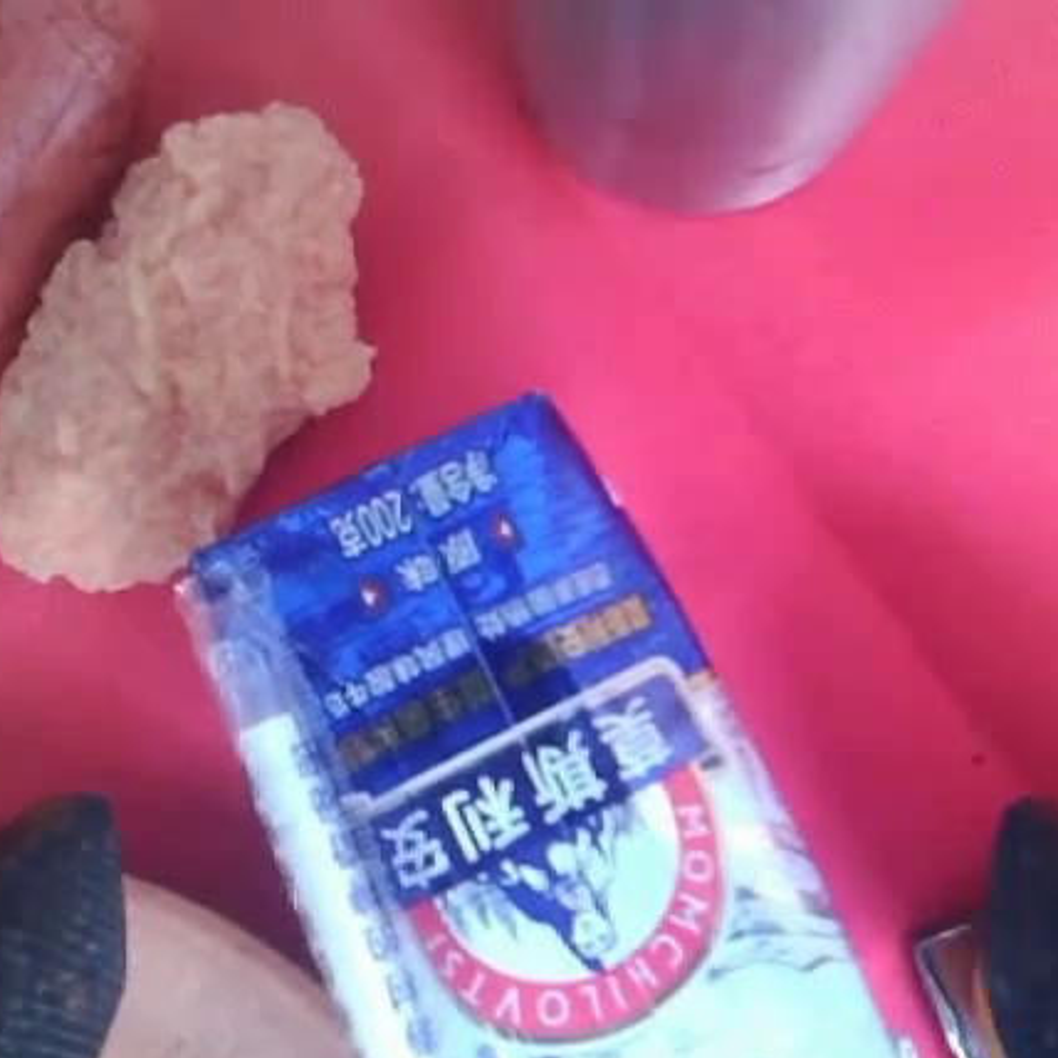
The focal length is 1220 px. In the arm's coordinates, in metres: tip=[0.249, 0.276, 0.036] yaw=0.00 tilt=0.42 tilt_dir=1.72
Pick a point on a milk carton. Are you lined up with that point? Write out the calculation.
Milk carton: at (510, 792)
Spot straight below the gripper: (568, 880)
Error right in the image: about -0.006 m
Error up in the image: about 0.009 m
Image right, in the arm's axes = (cos(yaw), sin(yaw)) = (cos(0.00), sin(0.00)) = (1.000, 0.000)
Image up, in the arm's axes = (-sin(yaw), cos(yaw)) = (0.000, 1.000)
Move = error right * image right + error up * image up = -0.006 * (1.000, 0.000) + 0.009 * (0.000, 1.000) = (-0.006, 0.009) m
Goal = tip + move = (0.249, 0.276) + (-0.006, 0.009) = (0.243, 0.285) m
Length of the move = sqrt((-0.006)^2 + 0.009^2) = 0.011 m
Lined up (within 0.02 m)? 0.011 < 0.02, so yes
